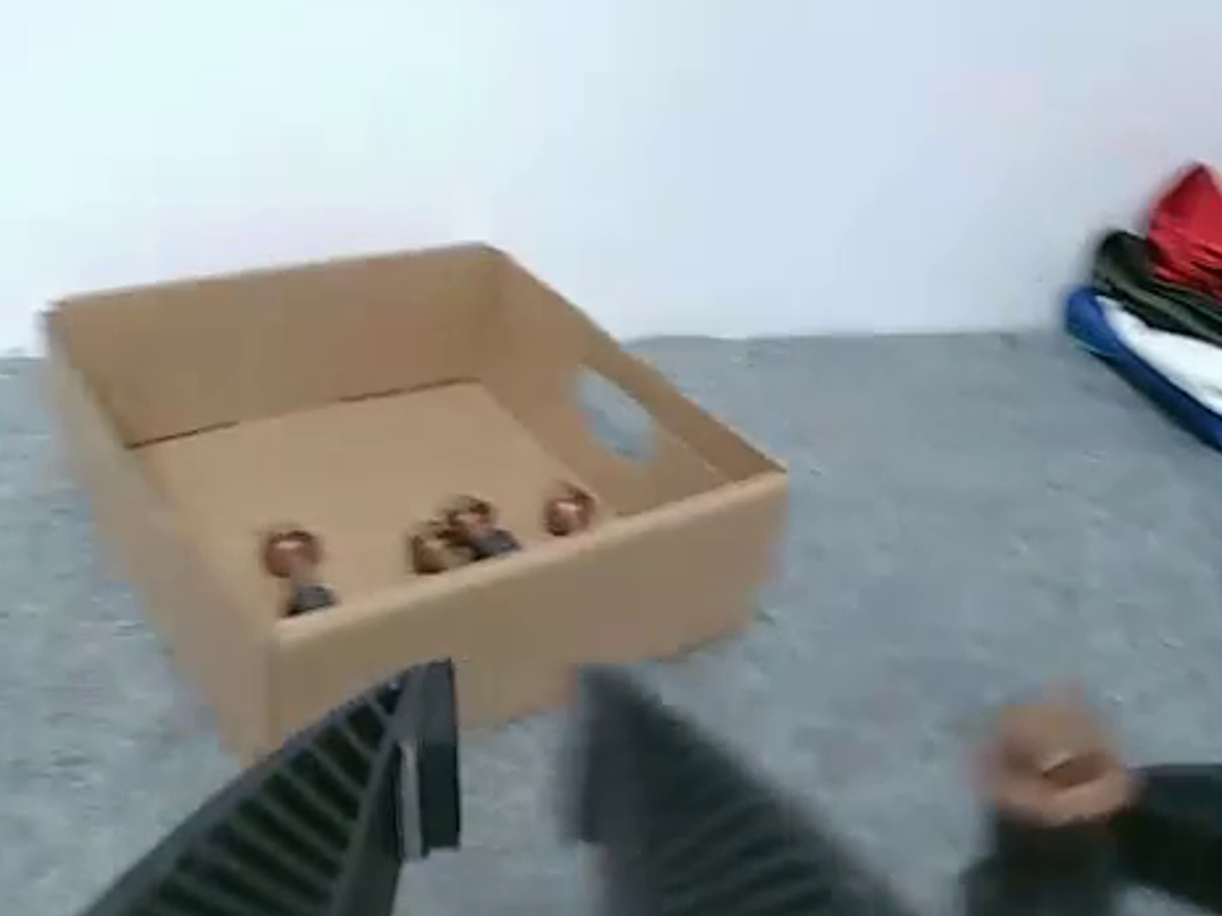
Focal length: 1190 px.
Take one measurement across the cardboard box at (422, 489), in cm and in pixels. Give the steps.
Actual span ≈ 22.2 cm
Opposite edges: (103, 534), (748, 444)
Apparent span = sqrt((748 - 103)^2 + (534 - 444)^2) = 651 px
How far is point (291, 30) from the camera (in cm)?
46.8
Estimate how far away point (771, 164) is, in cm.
57.9
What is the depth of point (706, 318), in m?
0.62
